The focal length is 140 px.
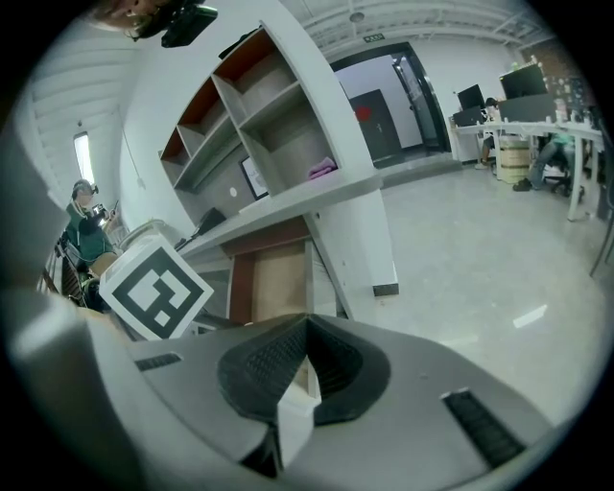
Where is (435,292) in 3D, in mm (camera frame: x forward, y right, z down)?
(600, 684, 285)

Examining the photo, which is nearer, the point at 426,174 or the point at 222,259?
the point at 222,259

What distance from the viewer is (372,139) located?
122.98 inches

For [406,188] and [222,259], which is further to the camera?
[406,188]

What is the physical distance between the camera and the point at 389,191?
2.167 m

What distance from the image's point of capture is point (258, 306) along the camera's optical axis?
0.915ft

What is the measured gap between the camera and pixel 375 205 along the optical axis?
510 millimetres

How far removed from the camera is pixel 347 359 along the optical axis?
0.062 meters

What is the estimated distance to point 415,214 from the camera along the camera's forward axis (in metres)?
1.298

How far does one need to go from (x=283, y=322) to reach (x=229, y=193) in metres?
0.787

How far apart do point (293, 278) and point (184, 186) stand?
0.934 meters

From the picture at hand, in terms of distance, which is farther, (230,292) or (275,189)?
(275,189)

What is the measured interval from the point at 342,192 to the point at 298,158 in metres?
0.488

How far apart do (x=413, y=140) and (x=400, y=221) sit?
2.988 m

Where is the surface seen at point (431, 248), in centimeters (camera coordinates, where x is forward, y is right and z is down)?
(85.2, 88.9, 6.2)

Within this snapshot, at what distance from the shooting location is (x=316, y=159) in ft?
1.600

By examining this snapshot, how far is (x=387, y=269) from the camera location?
0.652 meters

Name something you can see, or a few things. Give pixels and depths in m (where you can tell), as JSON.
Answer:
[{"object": "drawer", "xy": [279, 279], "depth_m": 0.273}, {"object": "person", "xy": [87, 231]}]
